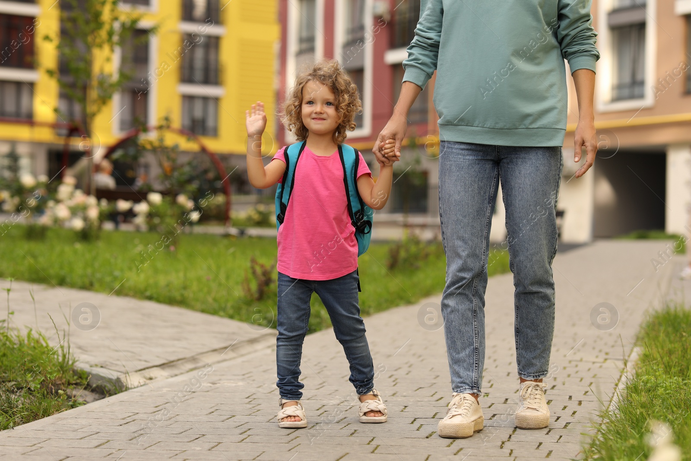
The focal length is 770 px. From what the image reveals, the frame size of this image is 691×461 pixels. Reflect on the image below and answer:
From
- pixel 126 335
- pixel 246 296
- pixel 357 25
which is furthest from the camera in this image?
pixel 357 25

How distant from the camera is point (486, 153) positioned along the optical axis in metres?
3.24

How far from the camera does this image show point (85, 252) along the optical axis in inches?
362

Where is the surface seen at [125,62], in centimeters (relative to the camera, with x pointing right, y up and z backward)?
(-337, 257, -1172)

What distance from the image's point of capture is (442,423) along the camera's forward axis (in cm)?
310

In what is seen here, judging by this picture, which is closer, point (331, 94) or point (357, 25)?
point (331, 94)

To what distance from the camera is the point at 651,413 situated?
295 cm

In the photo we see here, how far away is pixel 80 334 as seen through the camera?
5.28 metres

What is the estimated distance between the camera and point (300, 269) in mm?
3332

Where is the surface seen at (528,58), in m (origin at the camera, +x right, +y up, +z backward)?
(0.77, 0.72, -3.20)

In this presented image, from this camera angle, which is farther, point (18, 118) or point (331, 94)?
point (18, 118)

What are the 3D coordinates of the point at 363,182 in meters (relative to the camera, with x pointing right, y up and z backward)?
(0.08, 0.21, -3.41)

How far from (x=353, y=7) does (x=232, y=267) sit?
21.2m

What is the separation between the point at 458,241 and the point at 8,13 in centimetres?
3733

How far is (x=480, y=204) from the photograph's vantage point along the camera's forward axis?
10.6 ft

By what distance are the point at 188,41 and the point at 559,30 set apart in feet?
109

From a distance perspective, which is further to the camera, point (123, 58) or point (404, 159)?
point (404, 159)

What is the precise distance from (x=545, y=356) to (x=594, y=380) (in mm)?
1033

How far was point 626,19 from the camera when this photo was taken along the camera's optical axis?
73.6ft

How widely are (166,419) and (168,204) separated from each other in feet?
24.8

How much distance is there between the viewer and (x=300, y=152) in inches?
136

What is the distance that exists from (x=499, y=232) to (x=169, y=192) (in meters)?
14.1

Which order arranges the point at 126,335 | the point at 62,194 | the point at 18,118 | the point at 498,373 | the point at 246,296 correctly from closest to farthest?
1. the point at 498,373
2. the point at 126,335
3. the point at 246,296
4. the point at 62,194
5. the point at 18,118
